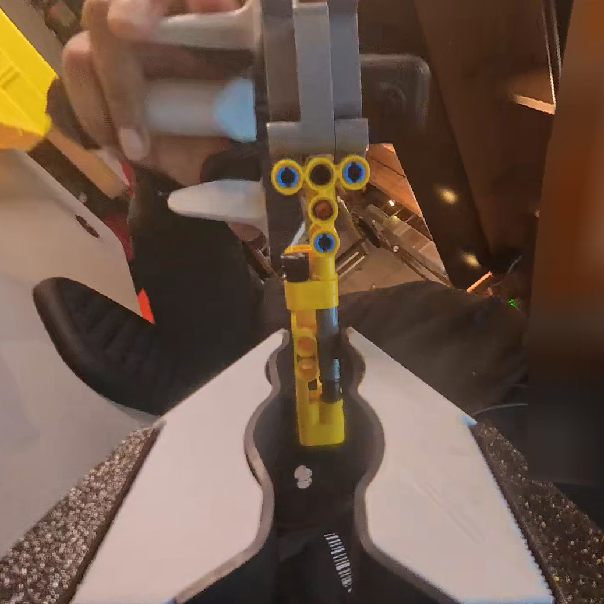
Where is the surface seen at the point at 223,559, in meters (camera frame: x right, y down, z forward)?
(-0.011, 0.038, 0.064)

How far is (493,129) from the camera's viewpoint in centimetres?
455.0

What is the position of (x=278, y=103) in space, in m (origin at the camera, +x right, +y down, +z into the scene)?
(-0.005, -0.047, 0.128)

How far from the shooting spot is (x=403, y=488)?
0.250ft

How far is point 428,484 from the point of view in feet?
0.252

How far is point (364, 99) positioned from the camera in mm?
299

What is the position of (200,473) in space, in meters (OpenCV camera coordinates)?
(-0.018, 0.031, 0.081)

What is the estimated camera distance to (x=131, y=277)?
0.627 meters

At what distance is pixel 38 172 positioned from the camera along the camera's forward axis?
629 millimetres

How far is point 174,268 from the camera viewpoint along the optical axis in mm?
423

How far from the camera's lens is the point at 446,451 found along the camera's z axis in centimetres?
8.5

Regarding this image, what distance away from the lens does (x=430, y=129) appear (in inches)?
181.16
